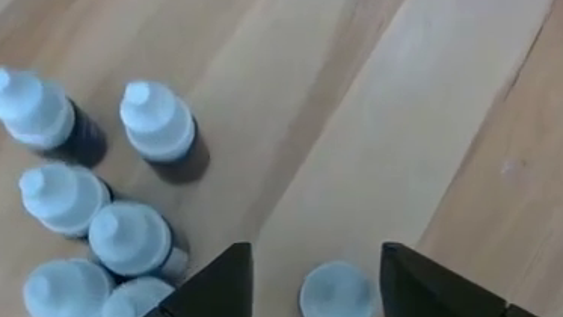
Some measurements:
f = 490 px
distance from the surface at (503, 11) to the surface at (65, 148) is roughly 15.4 centimeters
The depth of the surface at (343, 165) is 16.0 centimeters.
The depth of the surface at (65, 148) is 14.4 centimeters.
